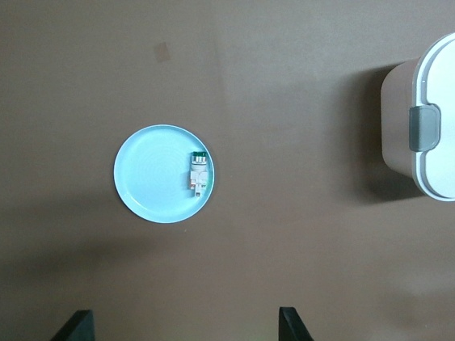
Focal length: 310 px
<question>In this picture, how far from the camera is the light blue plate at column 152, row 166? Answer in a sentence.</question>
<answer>The light blue plate at column 152, row 166 is at a depth of 0.59 m.</answer>
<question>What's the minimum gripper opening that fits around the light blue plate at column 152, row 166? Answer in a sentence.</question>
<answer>The light blue plate at column 152, row 166 is roughly 0.18 m across.</answer>
